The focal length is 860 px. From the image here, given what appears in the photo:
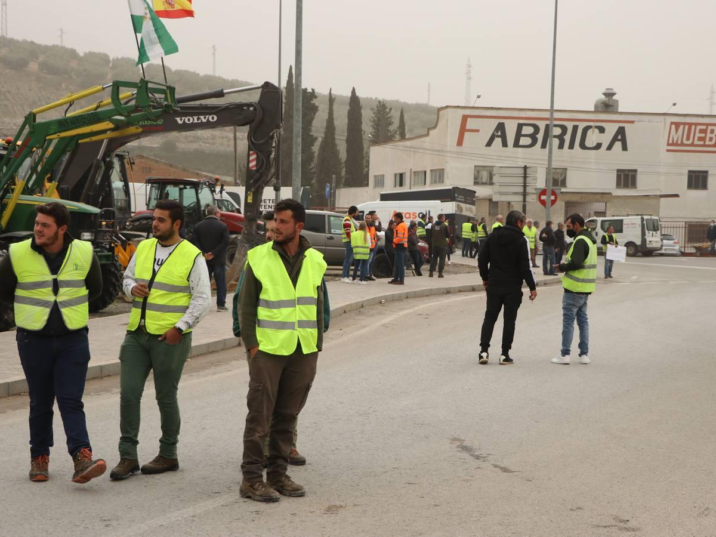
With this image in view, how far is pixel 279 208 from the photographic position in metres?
5.45

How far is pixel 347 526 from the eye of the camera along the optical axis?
4848 mm

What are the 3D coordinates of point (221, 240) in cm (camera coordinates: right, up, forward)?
(-236, 49, 1485)

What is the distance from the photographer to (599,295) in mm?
21949

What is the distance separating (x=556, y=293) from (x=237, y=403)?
51.4 ft

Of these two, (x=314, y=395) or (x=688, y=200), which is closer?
(x=314, y=395)

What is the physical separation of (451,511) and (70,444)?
253 cm

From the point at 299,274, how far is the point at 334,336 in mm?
8360

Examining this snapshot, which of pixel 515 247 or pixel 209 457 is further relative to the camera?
pixel 515 247

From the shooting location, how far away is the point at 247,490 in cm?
533

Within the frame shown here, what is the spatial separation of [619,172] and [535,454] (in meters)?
57.0

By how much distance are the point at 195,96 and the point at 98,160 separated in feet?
8.07

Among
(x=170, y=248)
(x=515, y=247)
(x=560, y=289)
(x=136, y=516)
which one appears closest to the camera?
(x=136, y=516)

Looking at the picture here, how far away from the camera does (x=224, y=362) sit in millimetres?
11095

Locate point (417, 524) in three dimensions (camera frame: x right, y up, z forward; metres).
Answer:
(0.34, -1.46, 4.88)

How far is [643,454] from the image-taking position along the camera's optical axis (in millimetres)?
6545

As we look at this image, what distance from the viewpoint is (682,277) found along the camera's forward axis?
98.2ft

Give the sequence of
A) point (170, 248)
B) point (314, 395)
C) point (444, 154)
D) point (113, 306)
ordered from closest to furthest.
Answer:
point (170, 248) < point (314, 395) < point (113, 306) < point (444, 154)

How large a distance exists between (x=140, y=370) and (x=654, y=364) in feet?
24.7

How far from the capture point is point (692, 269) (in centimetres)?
3421

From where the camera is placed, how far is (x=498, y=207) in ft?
189

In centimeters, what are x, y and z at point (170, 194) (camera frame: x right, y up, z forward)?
(-520, 205, 2383)

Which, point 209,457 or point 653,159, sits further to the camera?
point 653,159
